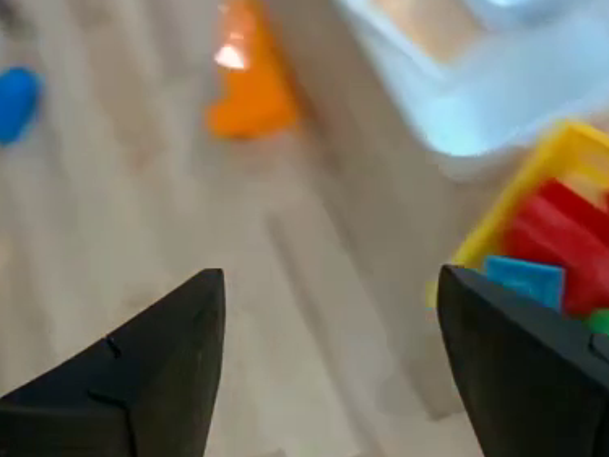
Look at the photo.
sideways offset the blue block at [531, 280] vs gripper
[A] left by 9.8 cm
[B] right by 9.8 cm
B
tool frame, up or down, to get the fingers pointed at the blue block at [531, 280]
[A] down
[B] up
A
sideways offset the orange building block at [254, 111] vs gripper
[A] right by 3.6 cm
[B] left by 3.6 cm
B
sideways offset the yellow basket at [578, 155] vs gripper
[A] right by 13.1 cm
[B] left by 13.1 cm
A
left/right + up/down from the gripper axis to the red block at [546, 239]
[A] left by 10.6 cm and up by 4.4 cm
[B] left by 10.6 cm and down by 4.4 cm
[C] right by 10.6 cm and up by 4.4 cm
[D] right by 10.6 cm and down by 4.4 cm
D
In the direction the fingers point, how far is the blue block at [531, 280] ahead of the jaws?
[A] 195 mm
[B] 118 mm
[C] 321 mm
B
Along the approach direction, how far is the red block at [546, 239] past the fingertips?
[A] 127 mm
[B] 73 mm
A
